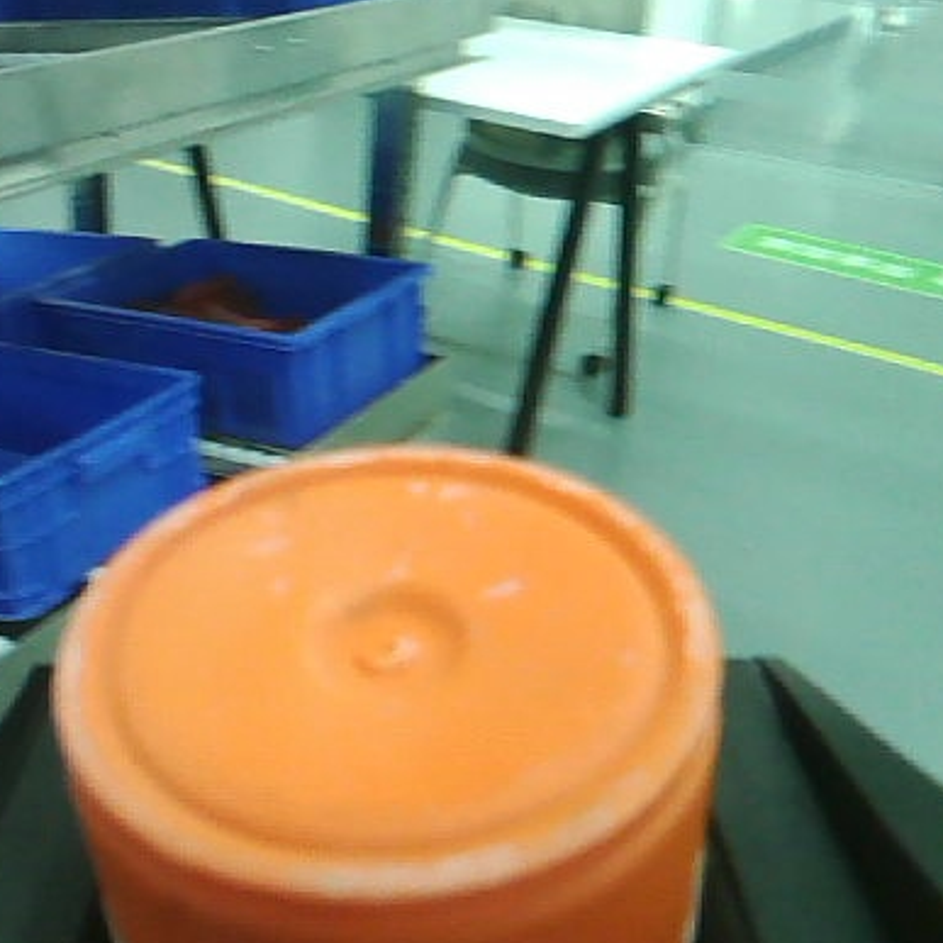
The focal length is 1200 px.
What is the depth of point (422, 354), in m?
1.722
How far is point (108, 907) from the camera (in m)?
0.088
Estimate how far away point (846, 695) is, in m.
2.157
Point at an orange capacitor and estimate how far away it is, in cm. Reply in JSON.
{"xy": [388, 700], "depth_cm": 8.4}
